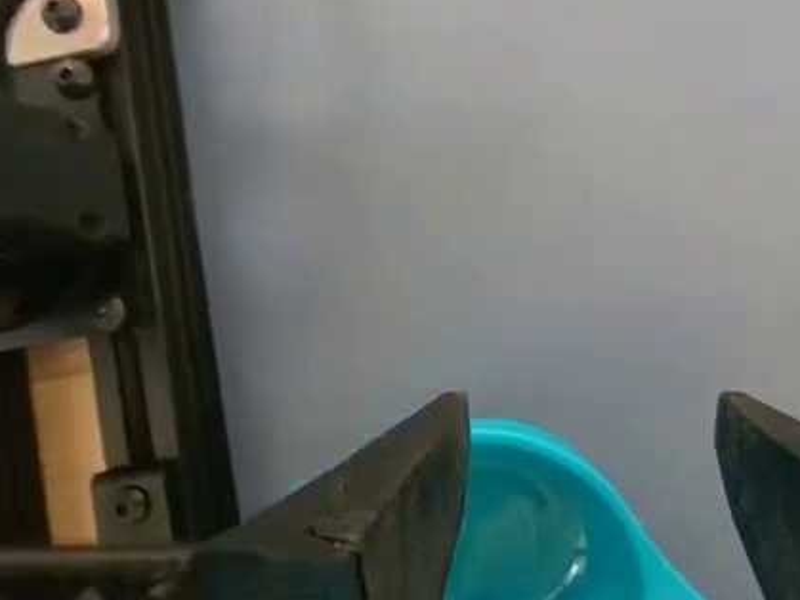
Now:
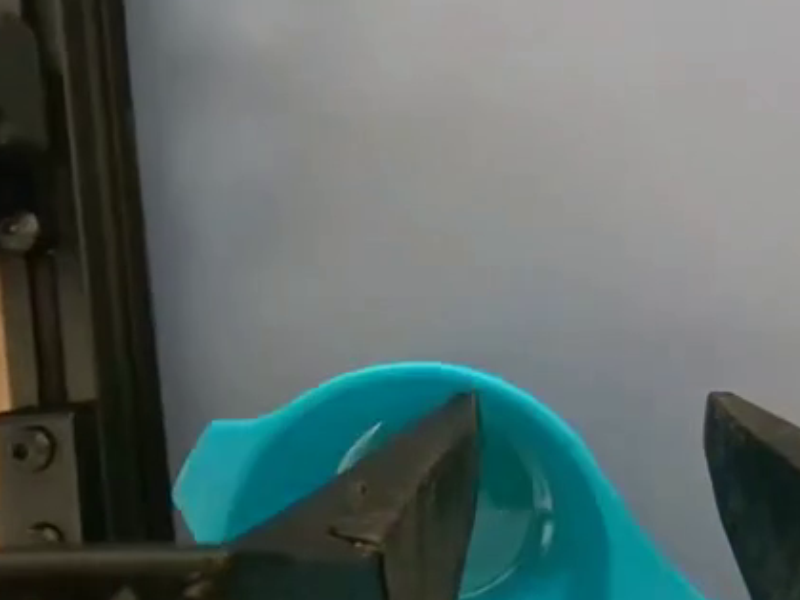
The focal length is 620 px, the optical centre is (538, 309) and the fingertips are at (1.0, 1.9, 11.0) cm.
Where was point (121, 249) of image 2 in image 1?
[190, 319]
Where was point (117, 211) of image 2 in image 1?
[185, 285]
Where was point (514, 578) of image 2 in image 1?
out of view
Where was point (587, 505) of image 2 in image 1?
[621, 540]
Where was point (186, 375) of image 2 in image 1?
[249, 428]
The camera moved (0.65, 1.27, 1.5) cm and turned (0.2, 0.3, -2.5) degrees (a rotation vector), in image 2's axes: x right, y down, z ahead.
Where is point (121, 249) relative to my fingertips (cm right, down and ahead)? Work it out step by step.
Match in image 1: (190, 319)
Lens distortion: small
Corrected for the turn = (190, 319) rotated by (-0.2, -0.3, 2.5) degrees = (186, 306)
Disparity in x = 186 − 121 = 65 px
Pixels from centre = 186 − 538 = -352 px
Depth = (focal length × move right − pixels from centre × move ahead) / disparity = (620 × 0.65 − (-352) × 1.5) / 65 = (403 − (-528)) / 65 = 931 / 65 = 14.3 cm
Right of the camera = (x − centre x) × depth / focal length = (121 − 538) × 14.3 / 620 = -9.6 cm
Down from the camera = (y − centre y) × depth / focal length = (249 − 309) × 14.3 / 620 = -1.4 cm
From the fingertips = (right, down, depth) − fingertips = (-9.6, -1.4, 14.3) − (1.0, 1.9, 11.0) = (-10.6, -3.3, 3.3) cm
Would closing now pinch that exact spot? no
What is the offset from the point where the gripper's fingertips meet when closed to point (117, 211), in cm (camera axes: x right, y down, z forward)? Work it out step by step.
Match in image 1: (185, 285)
Lens distortion: small
Corrected for the turn = (185, 285) rotated by (-0.2, -0.3, 2.5) degrees = (182, 272)
Disparity in x = 182 − 117 = 65 px
Pixels from centre = 182 − 538 = -356 px
Depth = (focal length × move right − pixels from centre × move ahead) / disparity = (620 × 0.65 − (-356) × 1.5) / 65 = (403 − (-534)) / 65 = 937 / 65 = 14.4 cm
Right of the camera = (x − centre x) × depth / focal length = (117 − 538) × 14.4 / 620 = -9.8 cm
Down from the camera = (y − centre y) × depth / focal length = (211 − 309) × 14.4 / 620 = -2.3 cm
From the fingertips = (right, down, depth) − fingertips = (-9.8, -2.3, 14.4) − (1.0, 1.9, 11.0) = (-10.8, -4.2, 3.4) cm
Would closing now pinch that exact spot? no
